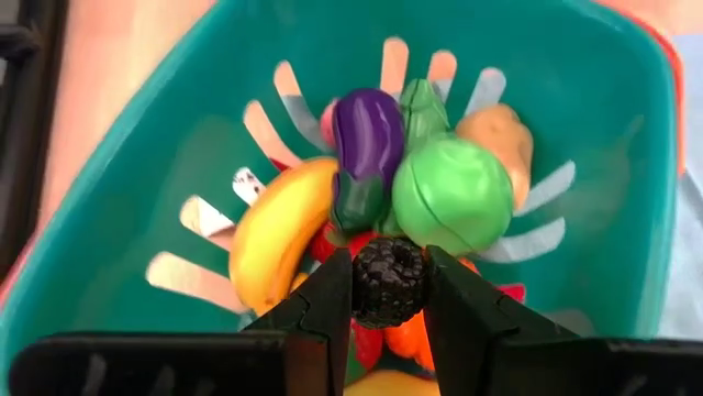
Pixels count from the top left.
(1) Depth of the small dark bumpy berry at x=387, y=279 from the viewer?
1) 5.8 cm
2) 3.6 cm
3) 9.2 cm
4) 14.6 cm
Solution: 3
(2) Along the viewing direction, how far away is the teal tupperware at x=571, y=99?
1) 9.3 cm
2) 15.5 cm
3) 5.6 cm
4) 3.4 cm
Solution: 2
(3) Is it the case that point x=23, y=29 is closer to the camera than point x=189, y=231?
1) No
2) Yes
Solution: 1
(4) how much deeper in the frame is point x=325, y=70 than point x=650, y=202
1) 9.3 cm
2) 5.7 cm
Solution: 1
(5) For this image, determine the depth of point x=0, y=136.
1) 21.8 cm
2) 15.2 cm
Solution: 1
